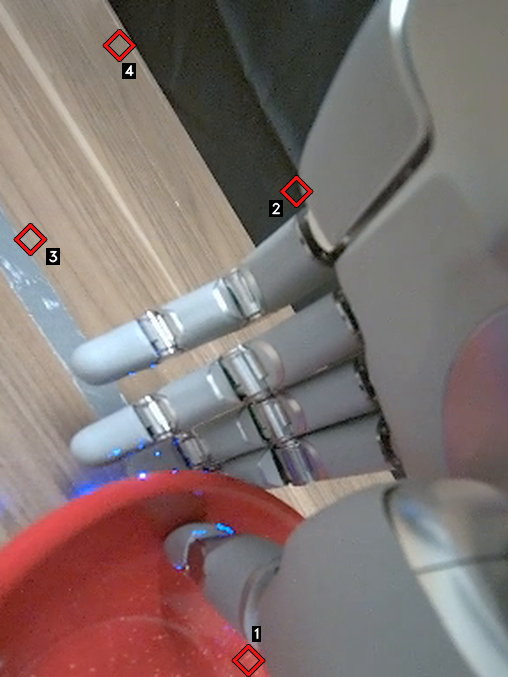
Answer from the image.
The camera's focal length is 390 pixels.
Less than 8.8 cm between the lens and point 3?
No.
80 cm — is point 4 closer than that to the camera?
Yes.
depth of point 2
Roughly 40 cm from the viewpoint.
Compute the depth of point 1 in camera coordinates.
12 cm.
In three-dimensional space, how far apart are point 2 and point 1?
That's roughly 37 cm.
